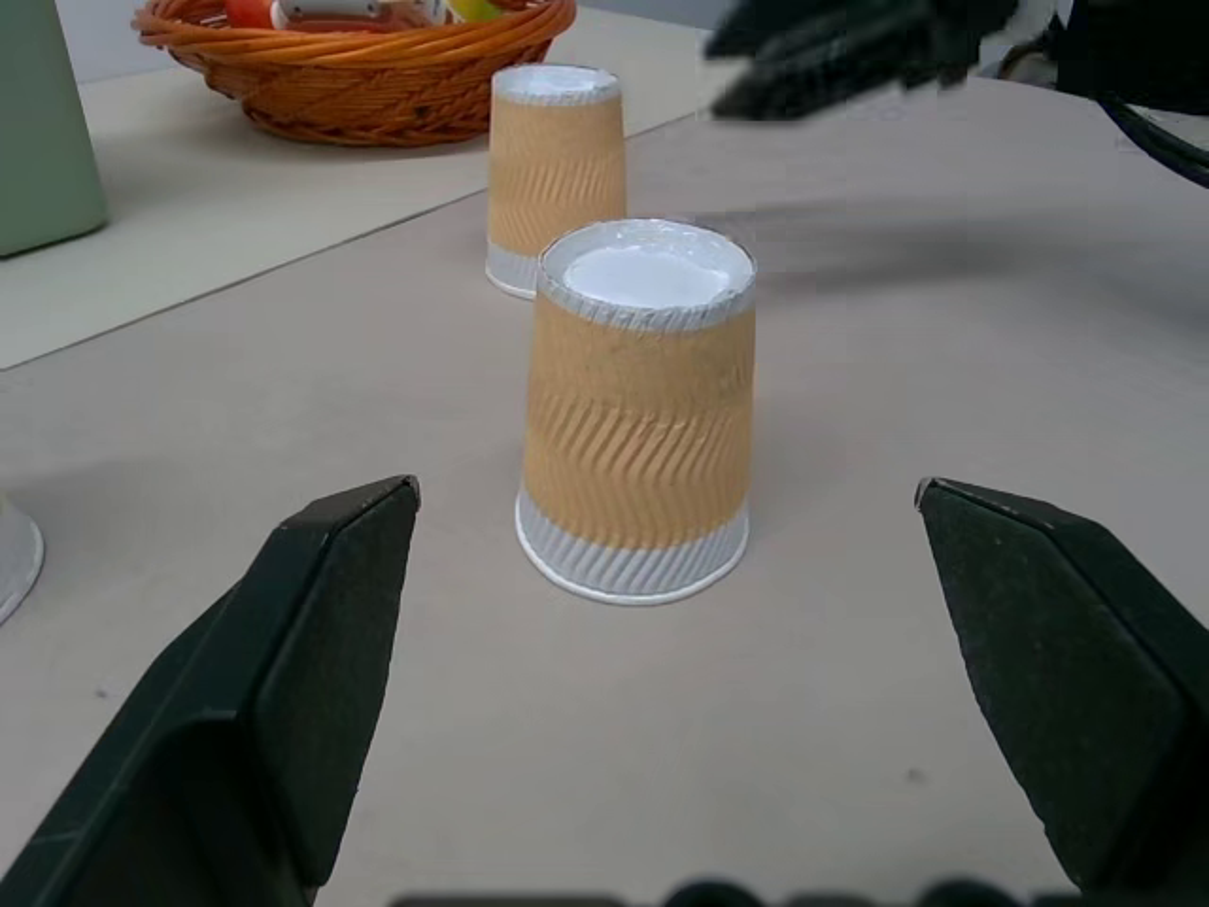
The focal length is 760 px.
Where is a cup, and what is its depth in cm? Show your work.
Position in the image: (631, 501)
Opposite edges: (630, 604), (641, 220)
Size in the image = sqrt((641 - 630)^2 + (604 - 220)^2) = 384 px
Physical size ≈ 10.4 cm
Distance from the camera = focal length * physical size / size in the image = 760 * 10.4 / 384 = 20.6 cm
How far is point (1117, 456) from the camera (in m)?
0.255
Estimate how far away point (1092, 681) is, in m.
0.068
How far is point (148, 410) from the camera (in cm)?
26.2
